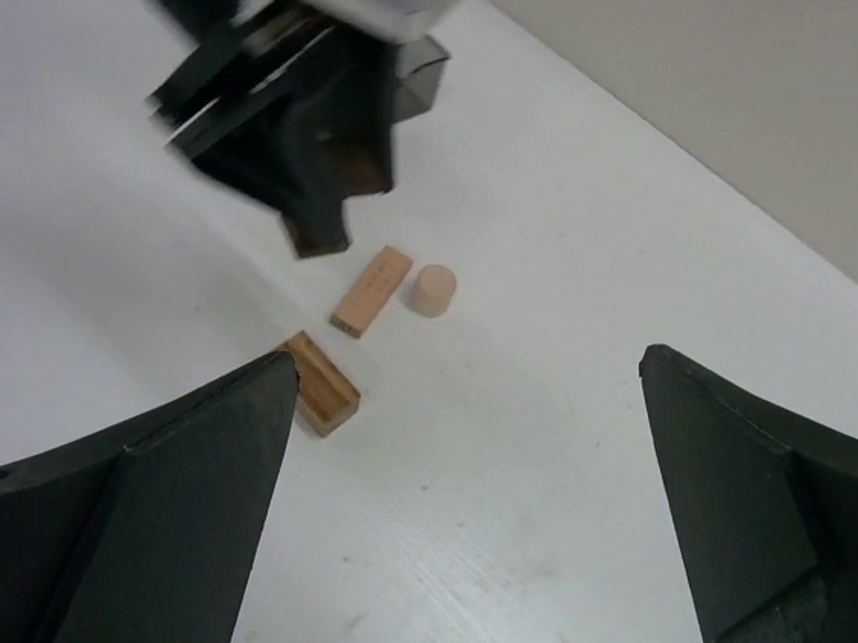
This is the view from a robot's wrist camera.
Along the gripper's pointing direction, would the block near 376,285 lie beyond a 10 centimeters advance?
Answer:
Yep
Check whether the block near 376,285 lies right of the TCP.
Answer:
Nope
